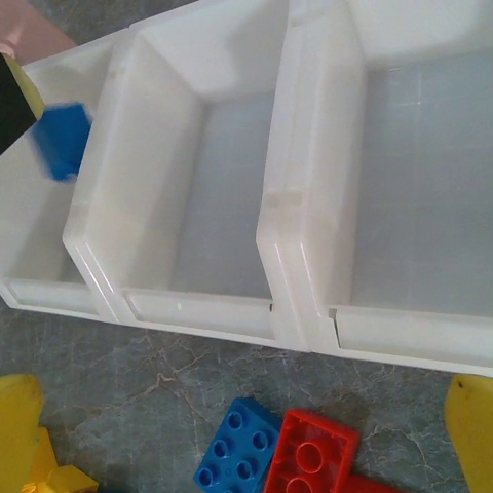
Reading the image from left to right, which do you come to first, the blue lego at (235, 462) or the red lego at (315, 451)?
the blue lego
If a push sent the red lego at (315, 451) sliding toward the blue lego at (235, 462), which direction would it head from the camera's viewpoint, left or right?
left
